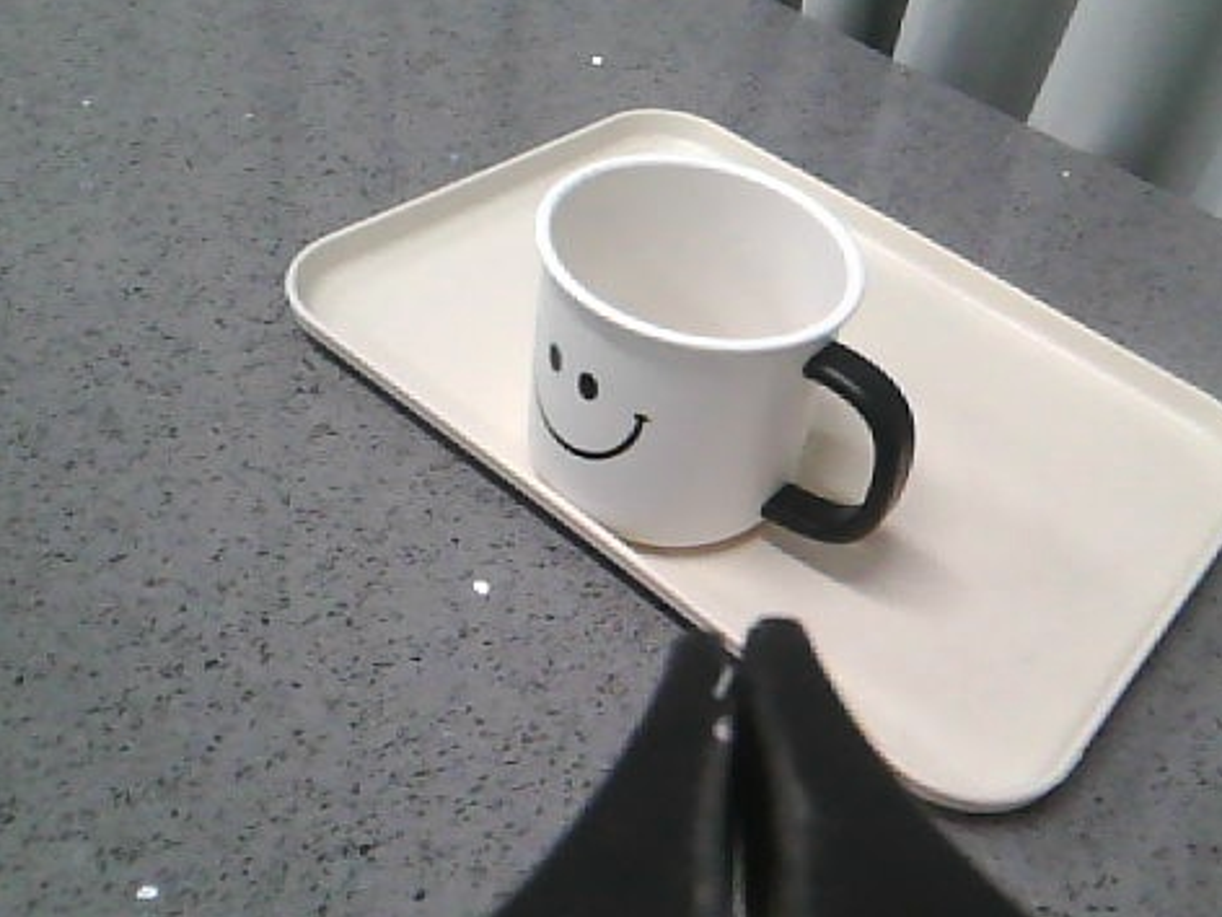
the white mug broader than 60 millimetres
Answer: yes
